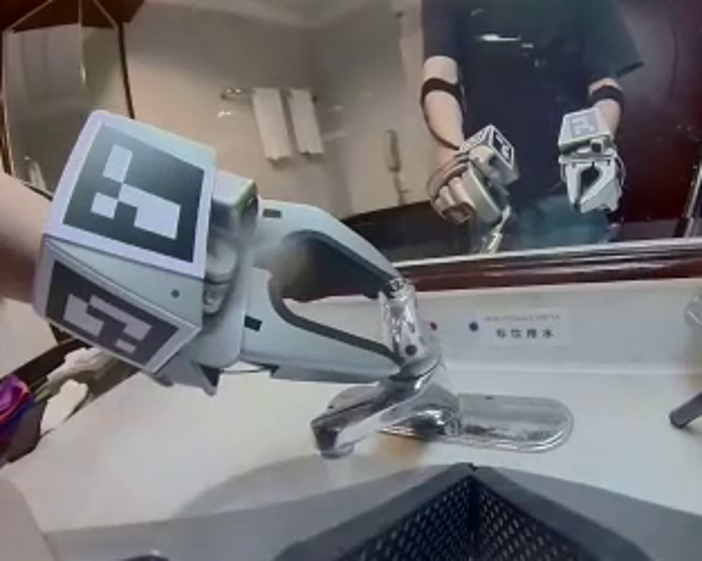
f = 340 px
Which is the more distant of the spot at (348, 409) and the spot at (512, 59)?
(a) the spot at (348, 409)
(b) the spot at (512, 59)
(b) the spot at (512, 59)
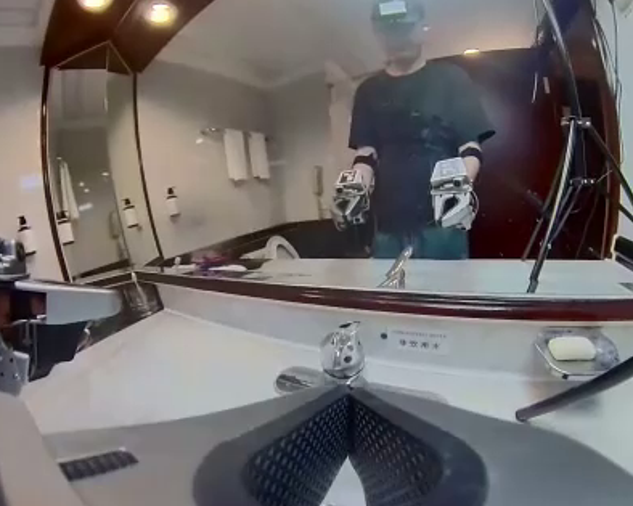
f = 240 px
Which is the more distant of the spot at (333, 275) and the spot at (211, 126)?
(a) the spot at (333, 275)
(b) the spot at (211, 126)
(b) the spot at (211, 126)
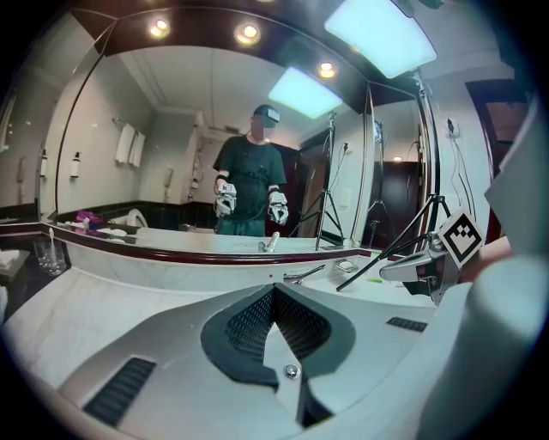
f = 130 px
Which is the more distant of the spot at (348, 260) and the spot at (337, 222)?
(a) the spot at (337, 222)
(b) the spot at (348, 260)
(a) the spot at (337, 222)
